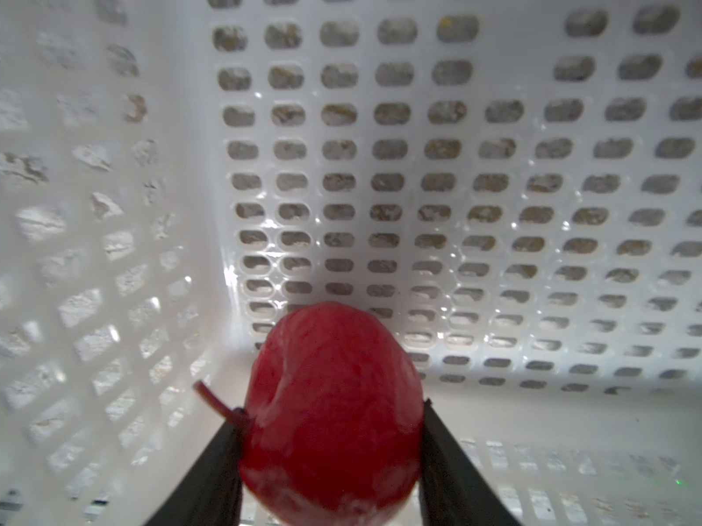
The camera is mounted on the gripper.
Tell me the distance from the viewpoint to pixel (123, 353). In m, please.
Looks like 0.079 meters.
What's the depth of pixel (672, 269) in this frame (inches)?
Estimated at 4.1 inches.
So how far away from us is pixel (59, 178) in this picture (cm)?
Looks like 5.9 centimeters.
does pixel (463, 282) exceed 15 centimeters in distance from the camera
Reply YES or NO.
NO
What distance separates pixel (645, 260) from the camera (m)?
About 0.103 meters.
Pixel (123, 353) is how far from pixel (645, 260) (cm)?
About 16.3 centimeters.
